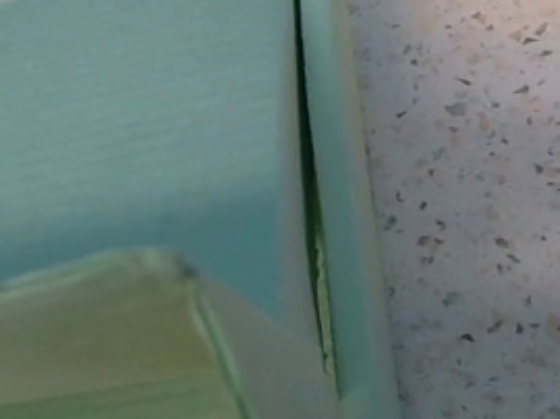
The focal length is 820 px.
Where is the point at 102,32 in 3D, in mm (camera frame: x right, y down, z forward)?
(-31, -31, 143)

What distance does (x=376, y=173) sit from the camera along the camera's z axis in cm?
17.0

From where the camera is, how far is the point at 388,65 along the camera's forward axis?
18.2cm

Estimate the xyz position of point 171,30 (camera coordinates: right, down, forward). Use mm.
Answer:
(-18, -30, 138)

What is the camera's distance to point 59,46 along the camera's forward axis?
143 millimetres

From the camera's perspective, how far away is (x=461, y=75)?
176 millimetres

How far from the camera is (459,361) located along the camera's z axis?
0.15m

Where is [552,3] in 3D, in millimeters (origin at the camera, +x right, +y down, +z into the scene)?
(62, -47, 179)

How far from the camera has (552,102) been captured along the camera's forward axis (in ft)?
0.55

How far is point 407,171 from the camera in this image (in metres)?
0.17

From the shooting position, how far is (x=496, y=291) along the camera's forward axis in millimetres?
153

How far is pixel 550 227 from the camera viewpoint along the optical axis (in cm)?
15.6
